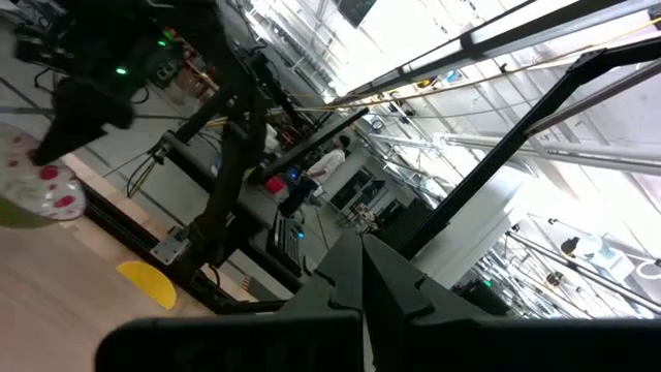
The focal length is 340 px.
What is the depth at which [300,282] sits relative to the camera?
3.696 ft

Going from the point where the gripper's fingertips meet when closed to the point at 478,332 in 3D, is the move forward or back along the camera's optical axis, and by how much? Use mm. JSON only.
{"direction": "back", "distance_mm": 71}

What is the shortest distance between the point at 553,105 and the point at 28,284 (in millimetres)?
963

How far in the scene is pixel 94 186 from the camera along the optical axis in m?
0.77

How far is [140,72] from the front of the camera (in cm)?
36.7

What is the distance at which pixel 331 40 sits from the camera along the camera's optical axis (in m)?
4.50

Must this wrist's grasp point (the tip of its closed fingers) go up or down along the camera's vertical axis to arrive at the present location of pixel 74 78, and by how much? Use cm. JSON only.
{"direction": "up", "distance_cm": 13.3}

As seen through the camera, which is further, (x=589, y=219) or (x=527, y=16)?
(x=589, y=219)

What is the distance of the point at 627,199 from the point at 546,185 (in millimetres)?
743

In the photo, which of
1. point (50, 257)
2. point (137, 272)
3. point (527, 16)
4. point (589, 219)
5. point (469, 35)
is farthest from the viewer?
point (589, 219)

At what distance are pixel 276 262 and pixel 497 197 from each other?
3.39 m

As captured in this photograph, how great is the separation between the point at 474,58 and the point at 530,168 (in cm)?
226.1

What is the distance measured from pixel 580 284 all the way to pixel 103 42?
520.6 cm

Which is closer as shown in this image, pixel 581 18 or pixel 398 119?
pixel 581 18

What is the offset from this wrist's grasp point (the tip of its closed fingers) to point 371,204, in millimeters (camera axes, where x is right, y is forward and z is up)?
(528, 4663, -197)

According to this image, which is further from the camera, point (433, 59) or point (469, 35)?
point (433, 59)

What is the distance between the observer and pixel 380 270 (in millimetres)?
79

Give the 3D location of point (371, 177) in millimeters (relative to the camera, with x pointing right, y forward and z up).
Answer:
(535, 4744, 165)

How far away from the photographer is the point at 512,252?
4.50 meters

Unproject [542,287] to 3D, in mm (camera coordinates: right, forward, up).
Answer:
(2773, 4391, -1310)

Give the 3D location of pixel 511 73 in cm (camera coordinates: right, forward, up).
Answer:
(155.6, 289.6, 100.4)

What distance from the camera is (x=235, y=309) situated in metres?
0.80

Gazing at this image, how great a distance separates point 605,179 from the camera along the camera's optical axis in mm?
3101

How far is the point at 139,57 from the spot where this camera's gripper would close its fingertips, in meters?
0.37

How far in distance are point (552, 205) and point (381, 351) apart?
4419 mm

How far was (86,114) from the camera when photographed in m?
0.35

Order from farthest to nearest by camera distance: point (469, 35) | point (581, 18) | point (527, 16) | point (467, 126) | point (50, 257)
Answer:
point (467, 126)
point (469, 35)
point (527, 16)
point (581, 18)
point (50, 257)
